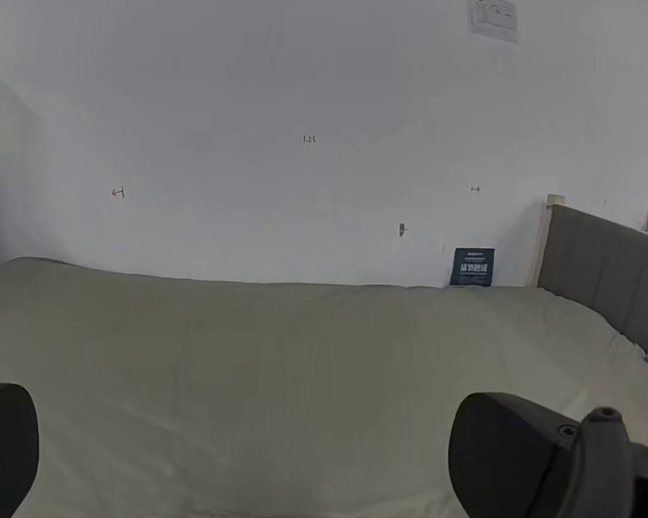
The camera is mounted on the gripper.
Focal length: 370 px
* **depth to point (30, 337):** 64 centimetres
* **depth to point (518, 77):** 115 centimetres
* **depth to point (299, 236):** 122 centimetres
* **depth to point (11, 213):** 106 centimetres
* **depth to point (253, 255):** 121 centimetres
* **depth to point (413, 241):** 128 centimetres
